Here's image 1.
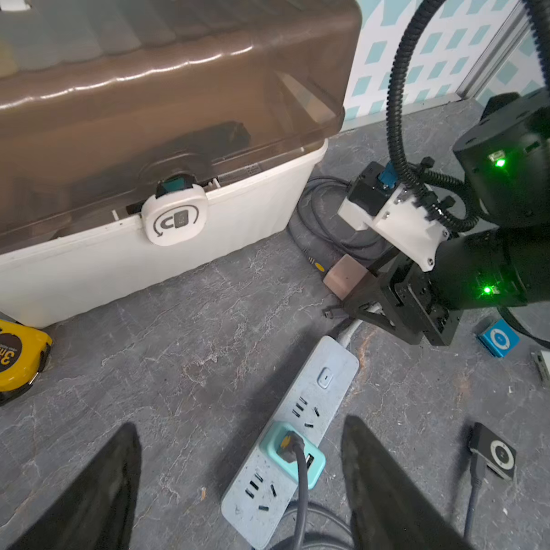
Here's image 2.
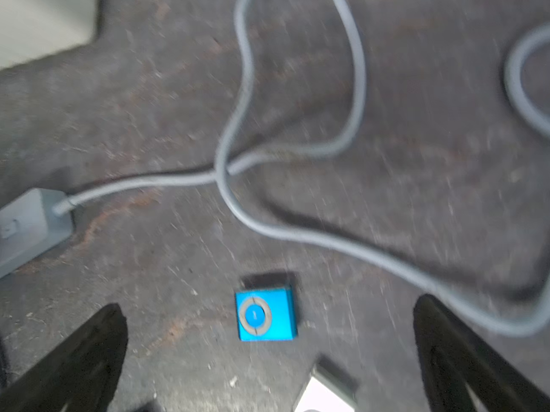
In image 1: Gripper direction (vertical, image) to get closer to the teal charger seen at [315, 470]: down.
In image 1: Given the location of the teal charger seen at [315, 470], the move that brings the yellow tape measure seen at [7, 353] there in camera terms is 0.286 m to the right, 0.092 m down and 0.017 m back.
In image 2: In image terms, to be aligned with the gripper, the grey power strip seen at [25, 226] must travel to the right.
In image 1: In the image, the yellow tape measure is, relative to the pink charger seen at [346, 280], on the left.
